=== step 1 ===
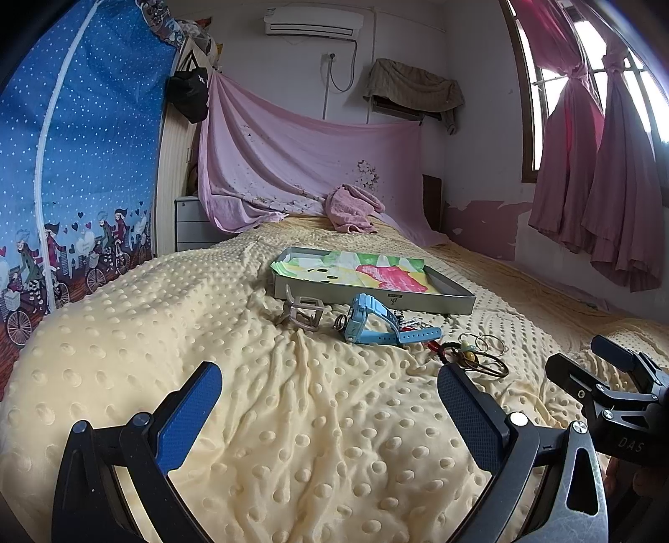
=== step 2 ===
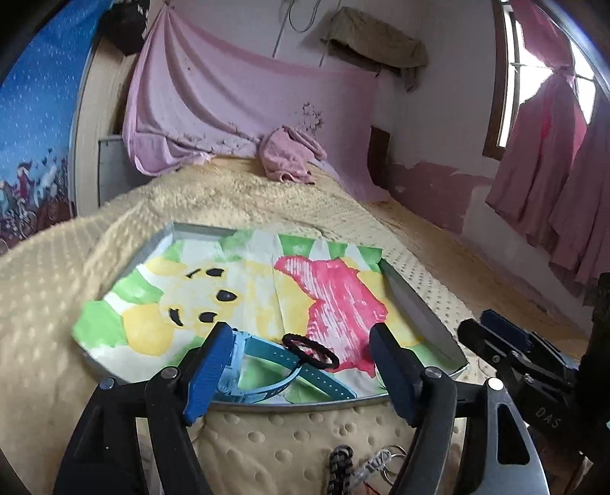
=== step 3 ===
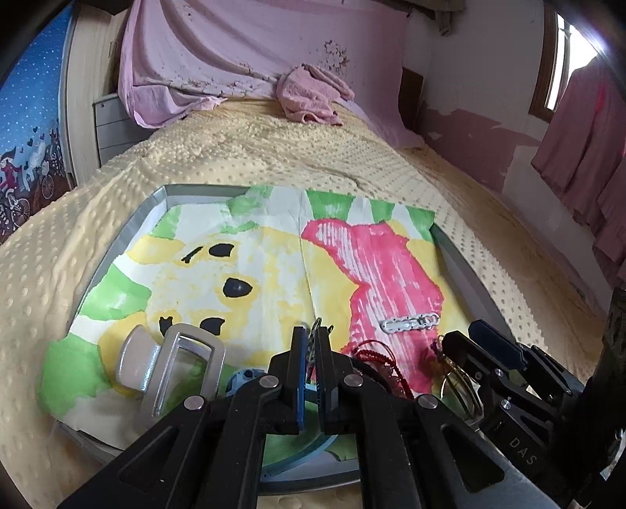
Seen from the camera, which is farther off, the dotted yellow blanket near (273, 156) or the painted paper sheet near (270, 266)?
the dotted yellow blanket
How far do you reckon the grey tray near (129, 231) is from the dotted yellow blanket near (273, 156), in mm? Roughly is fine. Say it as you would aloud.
three hundred thirty-four millimetres
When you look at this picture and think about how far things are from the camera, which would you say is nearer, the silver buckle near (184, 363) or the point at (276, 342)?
the silver buckle near (184, 363)
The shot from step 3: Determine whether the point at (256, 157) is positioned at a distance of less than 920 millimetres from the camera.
yes
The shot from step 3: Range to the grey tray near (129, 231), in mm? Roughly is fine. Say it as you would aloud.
one hundred sixty-four millimetres
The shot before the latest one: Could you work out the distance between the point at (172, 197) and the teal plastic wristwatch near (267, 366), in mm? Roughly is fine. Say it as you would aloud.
four hundred fifty-seven millimetres
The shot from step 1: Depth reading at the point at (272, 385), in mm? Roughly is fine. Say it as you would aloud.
one hundred ninety-seven millimetres
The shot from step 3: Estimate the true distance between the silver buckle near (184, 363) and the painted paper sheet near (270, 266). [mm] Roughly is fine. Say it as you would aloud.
one hundred eleven millimetres
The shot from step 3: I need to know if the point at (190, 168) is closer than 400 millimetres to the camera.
yes
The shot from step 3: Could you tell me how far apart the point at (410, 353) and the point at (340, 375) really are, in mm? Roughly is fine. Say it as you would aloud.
one hundred nineteen millimetres
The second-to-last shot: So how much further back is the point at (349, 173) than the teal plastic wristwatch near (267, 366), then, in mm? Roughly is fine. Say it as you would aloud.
one thousand three hundred eleven millimetres
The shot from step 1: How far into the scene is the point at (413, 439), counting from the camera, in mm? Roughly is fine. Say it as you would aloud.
one hundred sixty-one millimetres
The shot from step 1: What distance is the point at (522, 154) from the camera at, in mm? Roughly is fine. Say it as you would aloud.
one thousand one millimetres
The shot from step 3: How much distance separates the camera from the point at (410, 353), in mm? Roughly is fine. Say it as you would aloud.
one hundred seventy-five millimetres
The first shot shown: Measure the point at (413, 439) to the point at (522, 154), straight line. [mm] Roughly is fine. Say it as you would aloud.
one thousand five hundred ninety-one millimetres
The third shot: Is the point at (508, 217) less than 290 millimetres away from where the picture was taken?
no
